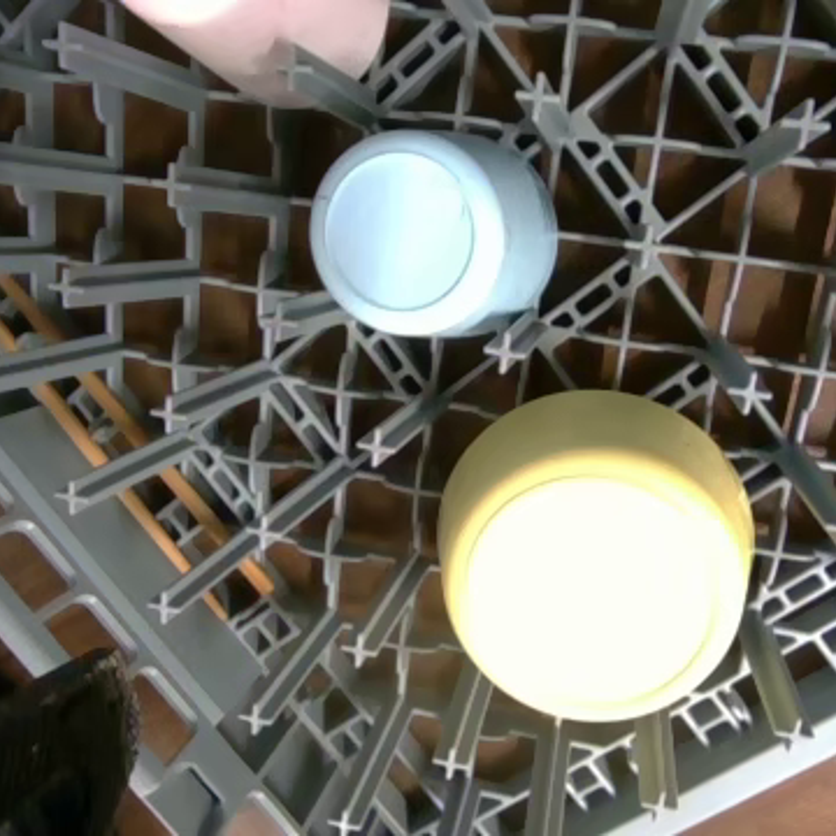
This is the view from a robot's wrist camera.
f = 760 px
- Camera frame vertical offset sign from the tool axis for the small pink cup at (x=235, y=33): Up
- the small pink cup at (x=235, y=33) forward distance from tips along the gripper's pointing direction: 17.8 cm
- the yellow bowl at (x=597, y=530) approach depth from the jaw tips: 13.1 cm
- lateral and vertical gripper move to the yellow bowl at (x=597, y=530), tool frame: Right 3.3 cm, down 6.1 cm
